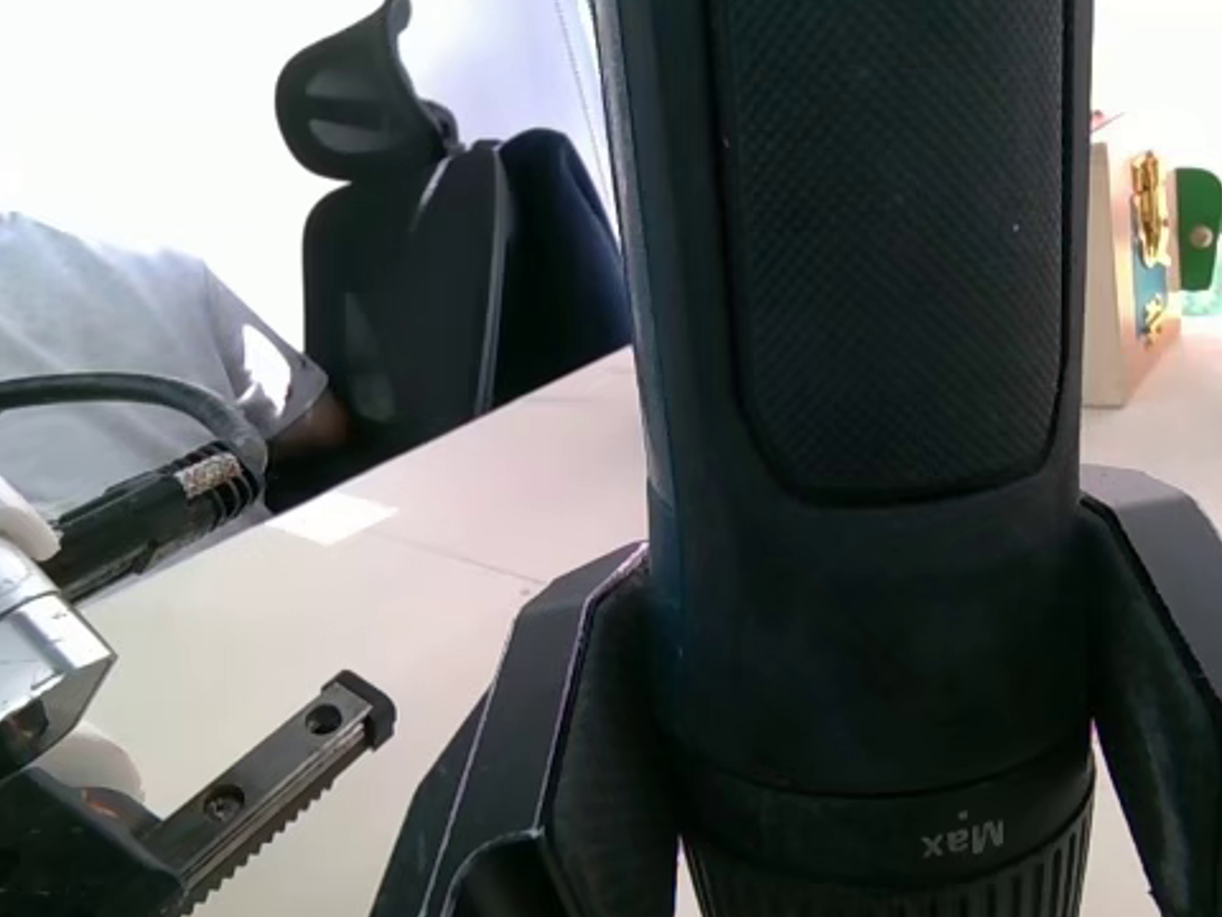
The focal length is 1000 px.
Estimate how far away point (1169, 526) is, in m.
0.08
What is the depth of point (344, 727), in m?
0.17
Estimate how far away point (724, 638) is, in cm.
7.4
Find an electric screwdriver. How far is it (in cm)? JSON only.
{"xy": [846, 85], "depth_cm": 6.0}
